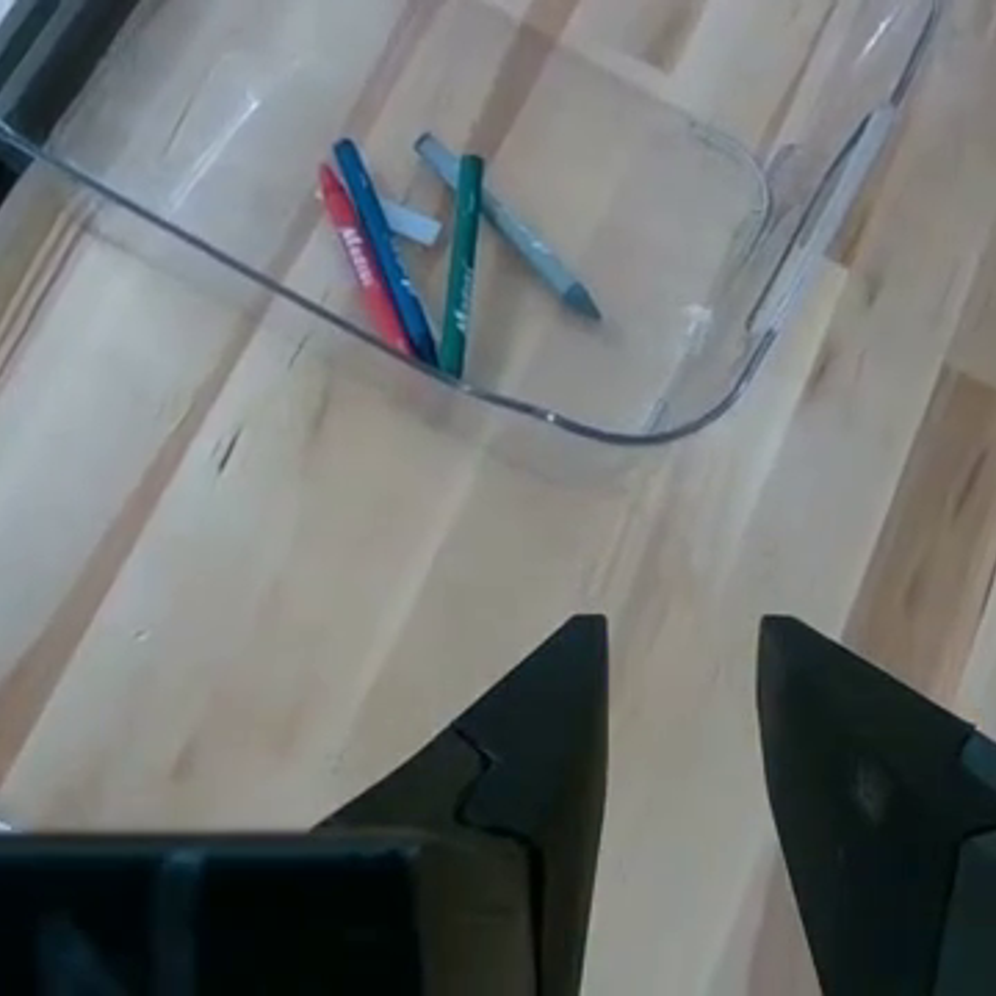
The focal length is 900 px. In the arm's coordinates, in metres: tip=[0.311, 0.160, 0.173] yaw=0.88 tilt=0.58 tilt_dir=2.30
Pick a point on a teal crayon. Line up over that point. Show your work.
Teal crayon: pixel (463, 250)
Going straight down, the gripper lands at: (595, 693)
Offset right in the image ≈ -0.046 m
Offset up in the image ≈ 0.148 m
Image right, in the arm's axes = (cos(yaw), sin(yaw)) = (cos(0.88), sin(0.88)) = (0.637, 0.771)
Image up, in the arm's axes = (-sin(yaw), cos(yaw)) = (-0.771, 0.637)
Move = offset right × image right + offset up × image up = -0.046 × (0.637, 0.771) + 0.148 × (-0.771, 0.637) = (-0.143, 0.059) m
Target = tip + move = (0.311, 0.160) + (-0.143, 0.059) = (0.168, 0.219) m
Distance to move = √((-0.143)² + 0.059²) = 0.155 m
Already lined up (within 0.02 m)? 0.155 ≥ 0.02, so no
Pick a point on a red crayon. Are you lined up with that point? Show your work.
Red crayon: pixel (377, 302)
Going straight down, the gripper lands at: (595, 693)
Offset right in the image ≈ -0.074 m
Offset up in the image ≈ 0.128 m
Image right, in the arm's axes = (cos(yaw), sin(yaw)) = (cos(0.88), sin(0.88)) = (0.637, 0.771)
Image up, in the arm's axes = (-sin(yaw), cos(yaw)) = (-0.771, 0.637)
Move = offset right × image right + offset up × image up = -0.074 × (0.637, 0.771) + 0.128 × (-0.771, 0.637) = (-0.146, 0.024) m
Target = tip + move = (0.311, 0.160) + (-0.146, 0.024) = (0.165, 0.184) m
Distance to move = √((-0.146)² + 0.024²) = 0.148 m
Lined up (within 0.02 m)? 0.148 ≥ 0.02, so no
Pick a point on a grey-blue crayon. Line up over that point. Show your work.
Grey-blue crayon: pixel (446, 164)
Going straight down, the gripper lands at: (595, 693)
Offset right in the image ≈ -0.053 m
Offset up in the image ≈ 0.180 m
Image right, in the arm's axes = (cos(yaw), sin(yaw)) = (cos(0.88), sin(0.88)) = (0.637, 0.771)
Image up, in the arm's axes = (-sin(yaw), cos(yaw)) = (-0.771, 0.637)
Move = offset right × image right + offset up × image up = -0.053 × (0.637, 0.771) + 0.180 × (-0.771, 0.637) = (-0.173, 0.074) m
Target = tip + move = (0.311, 0.160) + (-0.173, 0.074) = (0.138, 0.234) m
Distance to move = √((-0.173)² + 0.074²) = 0.188 m
Already lined up (within 0.02 m)? 0.188 ≥ 0.02, so no
